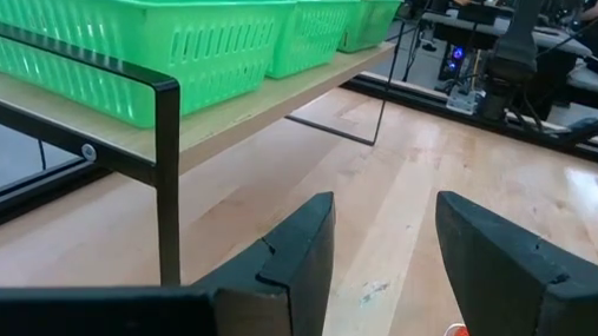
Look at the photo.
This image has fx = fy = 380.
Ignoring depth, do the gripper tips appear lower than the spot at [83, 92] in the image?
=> Yes
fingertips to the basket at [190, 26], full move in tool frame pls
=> Left 75 millimetres / up 45 millimetres / forward 61 millimetres
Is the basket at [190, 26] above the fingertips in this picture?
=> Yes
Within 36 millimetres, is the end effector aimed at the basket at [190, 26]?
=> No
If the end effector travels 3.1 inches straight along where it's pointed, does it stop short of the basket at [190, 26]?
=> No
